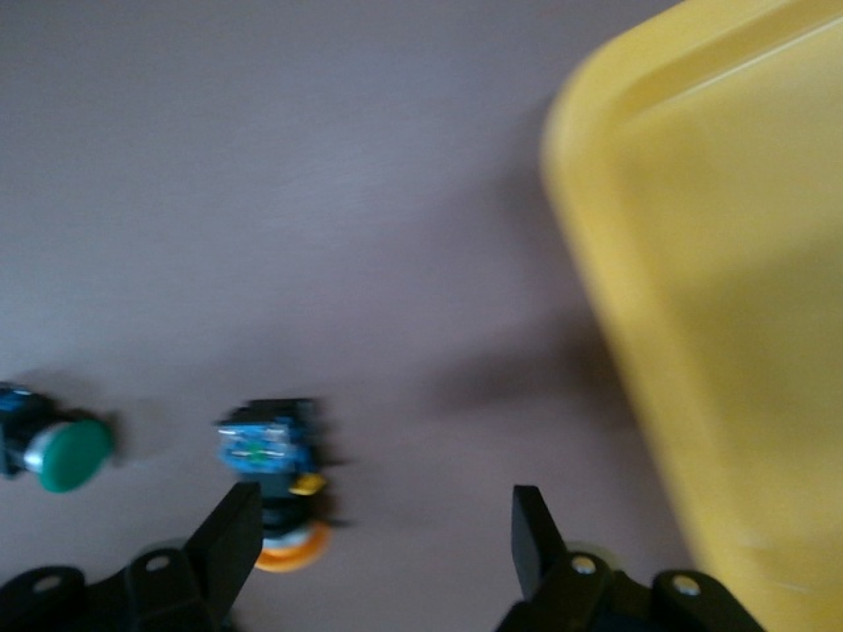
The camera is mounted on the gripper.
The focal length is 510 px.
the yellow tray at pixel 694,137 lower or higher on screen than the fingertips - Higher.
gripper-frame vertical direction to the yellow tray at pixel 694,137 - Up.
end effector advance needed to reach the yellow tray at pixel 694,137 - 3.2 centimetres.
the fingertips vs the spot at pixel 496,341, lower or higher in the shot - Lower.
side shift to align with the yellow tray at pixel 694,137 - Right: 10.8 centimetres.
